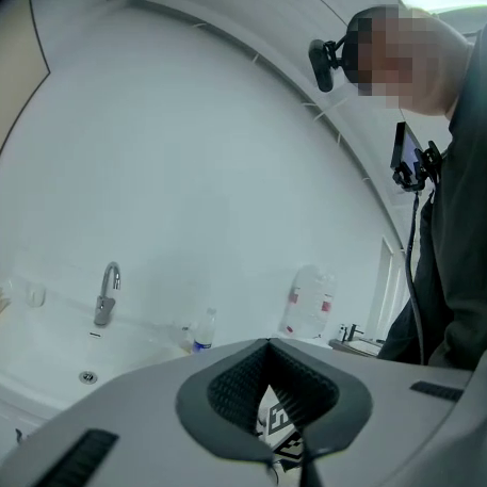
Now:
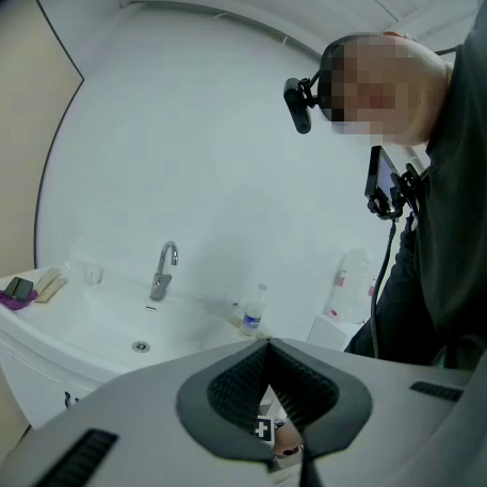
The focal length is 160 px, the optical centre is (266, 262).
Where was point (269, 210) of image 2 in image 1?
[220, 229]
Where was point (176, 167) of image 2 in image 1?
[125, 181]
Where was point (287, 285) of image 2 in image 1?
[240, 305]
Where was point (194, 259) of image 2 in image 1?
[140, 281]
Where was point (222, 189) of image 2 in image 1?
[171, 206]
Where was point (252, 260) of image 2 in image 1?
[202, 281]
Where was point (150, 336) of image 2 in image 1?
[97, 365]
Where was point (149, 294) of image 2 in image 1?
[93, 319]
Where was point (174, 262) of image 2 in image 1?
[116, 286]
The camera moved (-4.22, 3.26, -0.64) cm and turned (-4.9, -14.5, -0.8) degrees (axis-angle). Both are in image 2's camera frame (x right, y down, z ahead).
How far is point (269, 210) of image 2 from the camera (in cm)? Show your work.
Match in image 1: (220, 229)
Lens distortion: small
Without the rotation = (220, 229) rotated by (4.9, 14.5, 0.8) degrees = (262, 216)
Shift in x = 262 - 269 = -7 px, too small to triangulate
Depth ≈ 83.1 cm
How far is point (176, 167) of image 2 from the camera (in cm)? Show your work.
Match in image 1: (125, 181)
Lens distortion: too large to triangulate
Depth ≈ 63.3 cm
